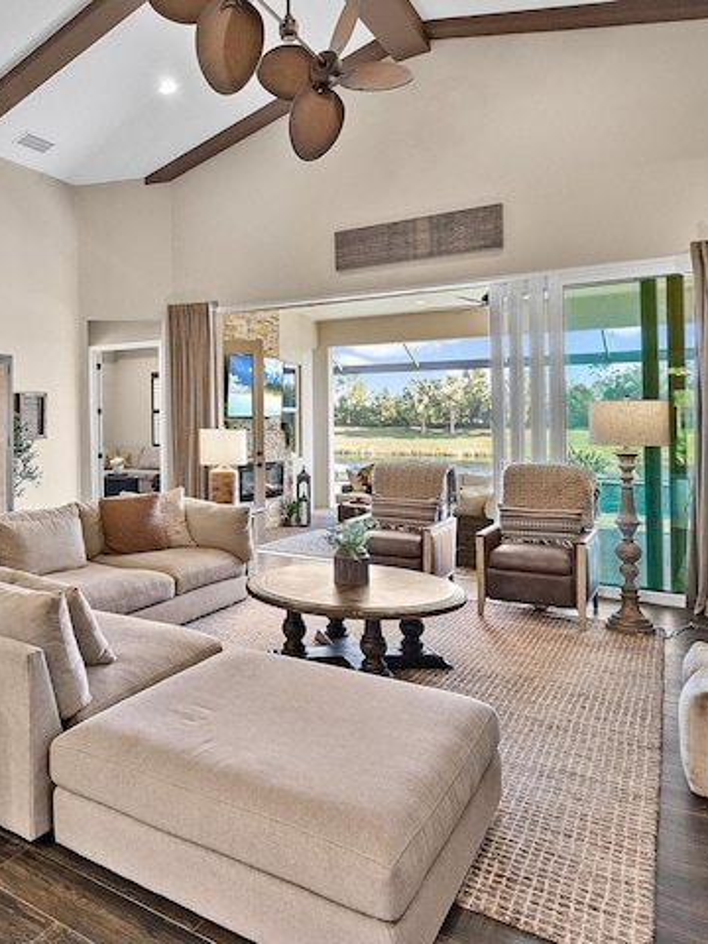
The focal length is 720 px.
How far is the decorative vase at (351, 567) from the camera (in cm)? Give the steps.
Endpoints: (351, 551), (351, 589)
Physical size ≈ 19.6 cm
Size in the image = 589 - 551 = 38 px
Distance = focal length × physical size / size in the image = 720 × 19.6 / 38 = 371.4 cm
